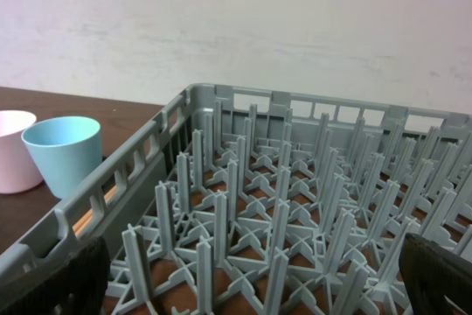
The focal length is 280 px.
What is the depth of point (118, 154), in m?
0.26
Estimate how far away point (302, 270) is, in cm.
27.1
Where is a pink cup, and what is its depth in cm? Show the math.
Position in the image: (9, 171)
Endpoints: (3, 110), (12, 193)
Apparent size = √((12 − 3)² + (193 − 110)²) = 83 px
Physical size ≈ 10.3 cm
Distance = focal length × physical size ÷ apparent size = 280 × 10.3 ÷ 83 = 34.7 cm
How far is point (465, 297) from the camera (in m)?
0.06
